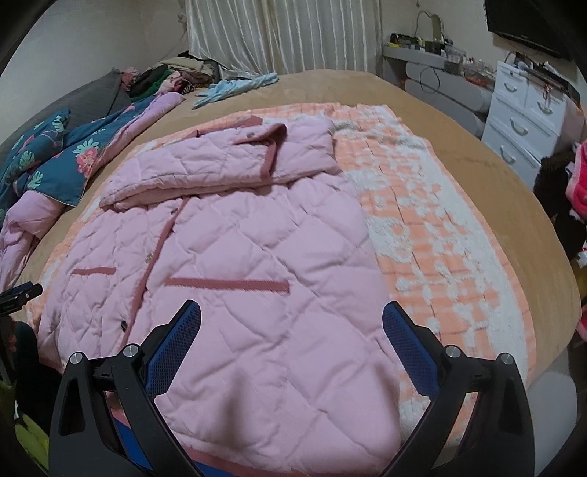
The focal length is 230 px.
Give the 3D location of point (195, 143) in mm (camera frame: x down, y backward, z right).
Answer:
(-188, -379, -186)

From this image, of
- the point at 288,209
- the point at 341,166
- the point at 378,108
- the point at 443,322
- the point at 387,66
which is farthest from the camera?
the point at 387,66

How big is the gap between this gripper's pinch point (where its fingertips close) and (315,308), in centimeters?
6.7

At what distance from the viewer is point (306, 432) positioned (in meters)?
0.110

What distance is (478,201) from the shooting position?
28.4cm

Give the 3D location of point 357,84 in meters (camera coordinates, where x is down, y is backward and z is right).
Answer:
(-0.783, -0.896, 0.327)

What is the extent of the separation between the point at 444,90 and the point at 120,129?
2076 mm

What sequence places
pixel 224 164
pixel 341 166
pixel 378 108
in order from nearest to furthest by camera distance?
pixel 224 164 → pixel 341 166 → pixel 378 108

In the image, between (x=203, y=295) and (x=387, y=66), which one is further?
(x=387, y=66)

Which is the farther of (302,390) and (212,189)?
(212,189)

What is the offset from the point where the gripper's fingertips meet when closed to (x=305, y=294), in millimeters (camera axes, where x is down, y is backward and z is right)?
(13, -72, 11)

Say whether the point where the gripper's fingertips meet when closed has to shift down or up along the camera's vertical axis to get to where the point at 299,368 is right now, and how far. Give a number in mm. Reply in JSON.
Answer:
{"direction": "down", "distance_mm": 59}

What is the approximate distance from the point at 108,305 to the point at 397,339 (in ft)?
1.013

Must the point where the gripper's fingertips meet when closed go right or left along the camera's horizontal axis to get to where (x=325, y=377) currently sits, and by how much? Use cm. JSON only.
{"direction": "right", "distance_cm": 2.3}

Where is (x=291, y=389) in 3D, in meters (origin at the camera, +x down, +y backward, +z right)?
(0.110, -0.140, -0.001)

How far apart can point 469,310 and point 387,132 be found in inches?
17.04

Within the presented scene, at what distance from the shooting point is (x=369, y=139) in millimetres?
440

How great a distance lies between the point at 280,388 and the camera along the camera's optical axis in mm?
142

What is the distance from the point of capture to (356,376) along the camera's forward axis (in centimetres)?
13.2

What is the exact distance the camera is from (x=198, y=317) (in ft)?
0.348

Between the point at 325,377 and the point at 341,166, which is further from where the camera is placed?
the point at 341,166

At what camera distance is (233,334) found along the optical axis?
17.7 centimetres

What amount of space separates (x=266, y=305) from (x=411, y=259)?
0.173 metres

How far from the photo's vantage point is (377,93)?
29.78 inches

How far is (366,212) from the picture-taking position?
0.962ft

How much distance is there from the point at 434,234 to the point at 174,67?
8.367 feet

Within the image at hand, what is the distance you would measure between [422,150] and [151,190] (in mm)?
545
